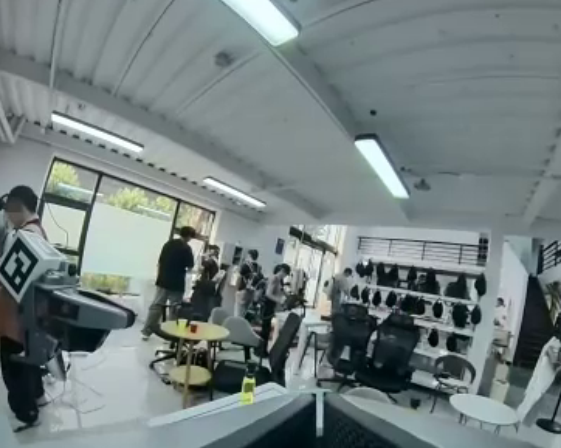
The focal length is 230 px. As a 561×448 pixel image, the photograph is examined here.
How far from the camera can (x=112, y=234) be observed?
13.486ft

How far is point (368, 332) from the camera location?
2.212 m

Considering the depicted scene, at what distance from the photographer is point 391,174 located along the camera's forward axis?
223.4cm

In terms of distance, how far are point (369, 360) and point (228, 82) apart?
10.758ft

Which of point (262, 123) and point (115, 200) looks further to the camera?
point (115, 200)

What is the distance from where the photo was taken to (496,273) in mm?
2506

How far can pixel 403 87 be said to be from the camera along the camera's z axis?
1.630 m

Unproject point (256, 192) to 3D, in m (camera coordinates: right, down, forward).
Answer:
(-0.430, -0.556, 4.310)

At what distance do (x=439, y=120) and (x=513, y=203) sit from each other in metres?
1.973

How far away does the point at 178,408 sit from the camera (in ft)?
5.299

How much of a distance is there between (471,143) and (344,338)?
2456 millimetres

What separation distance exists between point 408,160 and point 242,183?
2730 mm

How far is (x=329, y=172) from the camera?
3377 mm

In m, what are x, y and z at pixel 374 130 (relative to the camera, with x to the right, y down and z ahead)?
(0.903, -0.968, 2.244)

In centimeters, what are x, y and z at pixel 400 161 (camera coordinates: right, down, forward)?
(138.0, -78.5, 258.3)

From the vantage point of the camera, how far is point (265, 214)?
529.9 centimetres

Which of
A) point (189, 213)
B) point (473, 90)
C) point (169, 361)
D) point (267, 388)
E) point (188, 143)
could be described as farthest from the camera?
point (189, 213)

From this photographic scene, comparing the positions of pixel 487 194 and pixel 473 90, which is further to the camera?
pixel 487 194

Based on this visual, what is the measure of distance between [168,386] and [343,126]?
2993 mm

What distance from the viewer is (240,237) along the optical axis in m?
5.344

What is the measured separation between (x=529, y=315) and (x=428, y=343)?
3193 mm

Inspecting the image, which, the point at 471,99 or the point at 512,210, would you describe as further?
the point at 512,210

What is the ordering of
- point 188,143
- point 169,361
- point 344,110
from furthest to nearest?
point 188,143, point 169,361, point 344,110
